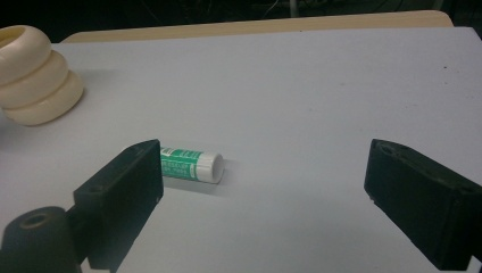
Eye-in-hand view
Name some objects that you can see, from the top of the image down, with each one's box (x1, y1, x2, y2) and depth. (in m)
- cream ringed object: [0, 25, 51, 85], 0.285 m
- cream ringed object: [0, 50, 68, 108], 0.305 m
- cream ringed object: [3, 72, 83, 125], 0.334 m
- green white lip balm: [160, 148, 224, 184], 0.201 m

